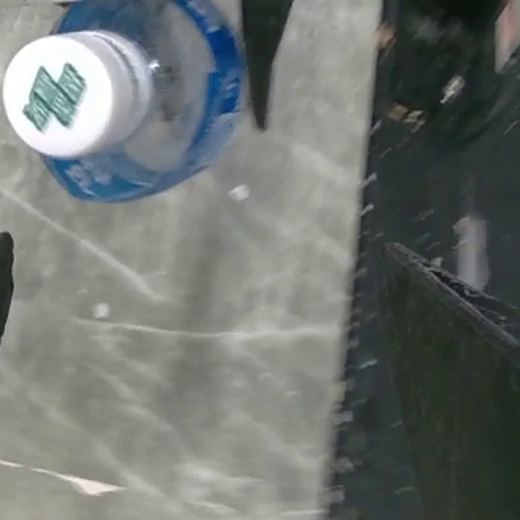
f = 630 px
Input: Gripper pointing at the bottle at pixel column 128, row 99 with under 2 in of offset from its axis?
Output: Yes
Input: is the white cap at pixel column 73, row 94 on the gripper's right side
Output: No
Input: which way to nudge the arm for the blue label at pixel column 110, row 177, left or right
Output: left
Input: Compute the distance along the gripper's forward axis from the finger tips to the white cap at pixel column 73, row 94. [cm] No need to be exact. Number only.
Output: 3
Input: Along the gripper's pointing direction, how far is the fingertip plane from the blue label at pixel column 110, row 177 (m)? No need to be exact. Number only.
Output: 0.04
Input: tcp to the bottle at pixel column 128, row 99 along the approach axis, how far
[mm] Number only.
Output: 30
